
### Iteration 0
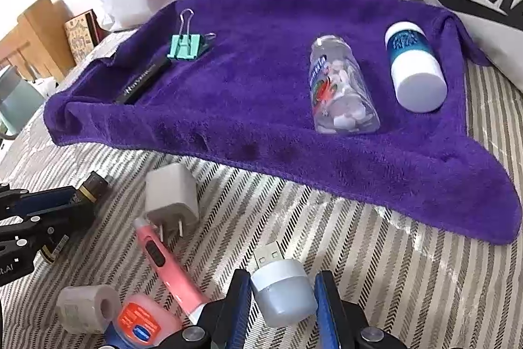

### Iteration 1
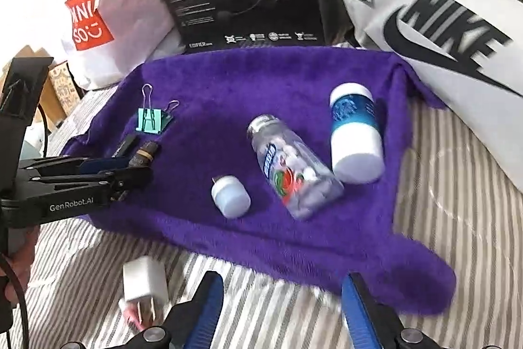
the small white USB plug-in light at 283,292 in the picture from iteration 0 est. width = 0.9 in
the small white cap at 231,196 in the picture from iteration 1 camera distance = 7.8 in
